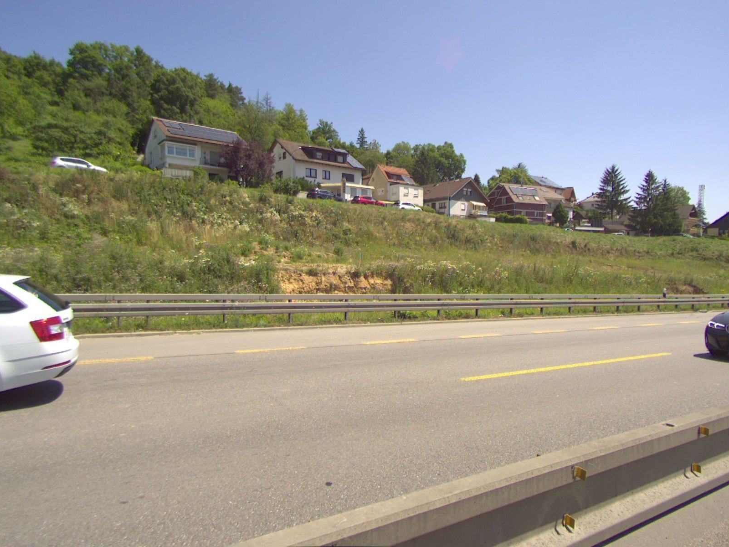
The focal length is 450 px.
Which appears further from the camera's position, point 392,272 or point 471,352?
point 392,272

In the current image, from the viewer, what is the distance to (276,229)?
33.6m

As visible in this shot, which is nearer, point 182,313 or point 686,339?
point 686,339

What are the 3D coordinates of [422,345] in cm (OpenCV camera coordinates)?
(125, 150, 977)

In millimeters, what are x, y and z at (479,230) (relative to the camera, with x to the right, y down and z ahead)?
(13457, -4878, 53659)

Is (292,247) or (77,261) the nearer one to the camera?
(77,261)

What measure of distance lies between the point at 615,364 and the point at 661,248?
8746 centimetres

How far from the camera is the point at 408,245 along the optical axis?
142 ft

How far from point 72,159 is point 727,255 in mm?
97056

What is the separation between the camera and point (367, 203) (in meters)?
48.8

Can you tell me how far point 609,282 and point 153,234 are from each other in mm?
29344

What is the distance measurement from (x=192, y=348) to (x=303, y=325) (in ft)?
15.0

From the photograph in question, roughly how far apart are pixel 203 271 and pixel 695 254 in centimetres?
9027

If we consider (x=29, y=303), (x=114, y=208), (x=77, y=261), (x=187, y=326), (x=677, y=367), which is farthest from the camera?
(x=114, y=208)

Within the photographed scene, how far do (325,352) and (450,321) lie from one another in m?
7.68

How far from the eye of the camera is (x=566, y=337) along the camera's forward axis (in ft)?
38.8

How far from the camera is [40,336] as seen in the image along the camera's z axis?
4642 millimetres

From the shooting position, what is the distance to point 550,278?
90.6ft

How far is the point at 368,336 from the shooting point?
1074cm

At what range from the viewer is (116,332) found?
17.1 ft

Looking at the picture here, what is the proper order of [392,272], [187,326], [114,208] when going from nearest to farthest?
[187,326] < [392,272] < [114,208]

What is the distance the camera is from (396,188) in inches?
2953

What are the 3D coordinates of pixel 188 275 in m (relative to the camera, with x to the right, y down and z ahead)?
(-6.19, 0.06, 15.48)
